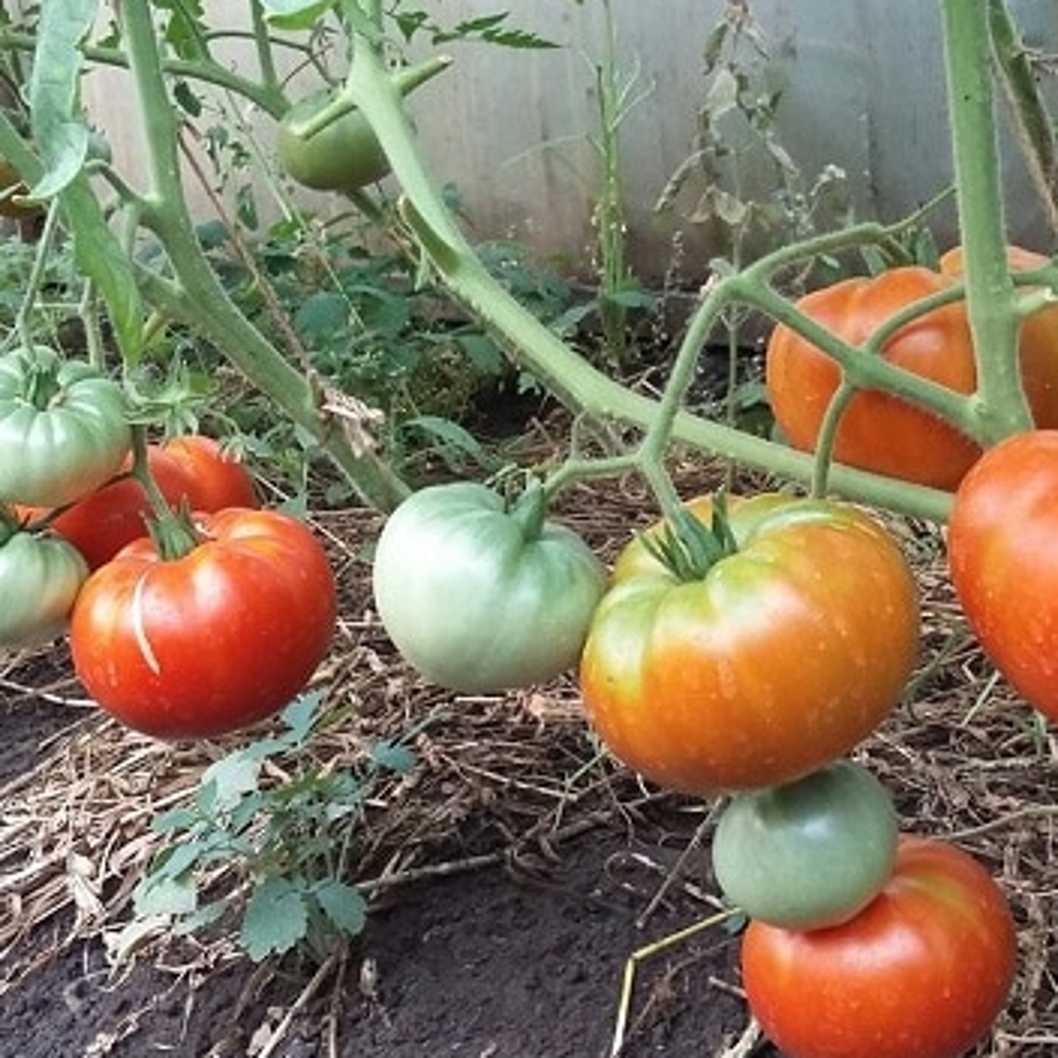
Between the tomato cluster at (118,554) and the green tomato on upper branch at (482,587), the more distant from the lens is the tomato cluster.
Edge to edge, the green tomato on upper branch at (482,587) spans 6.1 cm.
